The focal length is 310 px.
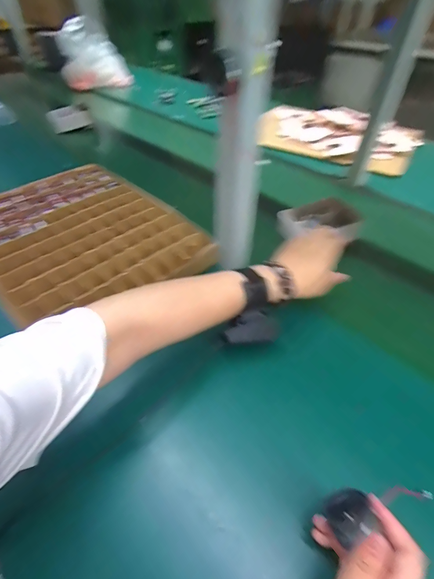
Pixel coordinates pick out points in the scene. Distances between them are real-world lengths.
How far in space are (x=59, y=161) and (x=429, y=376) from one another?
140.6cm

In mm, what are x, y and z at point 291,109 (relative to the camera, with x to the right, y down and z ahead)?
(247, -598, 1016)

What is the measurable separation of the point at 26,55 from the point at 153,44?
1107 mm

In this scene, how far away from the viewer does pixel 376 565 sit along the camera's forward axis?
0.674ft

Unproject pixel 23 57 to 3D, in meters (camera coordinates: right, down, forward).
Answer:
(-0.955, -1.141, 1.505)

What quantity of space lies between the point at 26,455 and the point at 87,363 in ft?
0.288

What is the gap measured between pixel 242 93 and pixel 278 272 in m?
0.198

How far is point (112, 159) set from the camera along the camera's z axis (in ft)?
3.696

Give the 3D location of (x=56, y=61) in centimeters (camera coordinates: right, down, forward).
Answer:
(-65.9, -93.2, 125.1)

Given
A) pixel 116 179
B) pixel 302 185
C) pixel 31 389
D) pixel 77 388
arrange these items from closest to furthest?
pixel 31 389 < pixel 77 388 < pixel 116 179 < pixel 302 185

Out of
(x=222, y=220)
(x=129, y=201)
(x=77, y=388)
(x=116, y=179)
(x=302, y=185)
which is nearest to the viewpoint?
(x=77, y=388)

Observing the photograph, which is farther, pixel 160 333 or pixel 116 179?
pixel 116 179

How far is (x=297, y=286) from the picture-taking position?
39.9 cm

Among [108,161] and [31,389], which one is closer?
[31,389]

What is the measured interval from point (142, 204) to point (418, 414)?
0.551 m

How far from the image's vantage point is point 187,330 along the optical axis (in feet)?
1.093

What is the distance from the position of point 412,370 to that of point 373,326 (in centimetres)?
7.9

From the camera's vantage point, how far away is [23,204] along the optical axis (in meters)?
0.581

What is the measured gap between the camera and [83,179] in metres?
0.650

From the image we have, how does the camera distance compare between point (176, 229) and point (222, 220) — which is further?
point (176, 229)

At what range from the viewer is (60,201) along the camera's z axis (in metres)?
0.583

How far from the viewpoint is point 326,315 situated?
48.0cm

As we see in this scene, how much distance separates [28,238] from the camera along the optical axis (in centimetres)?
51.3
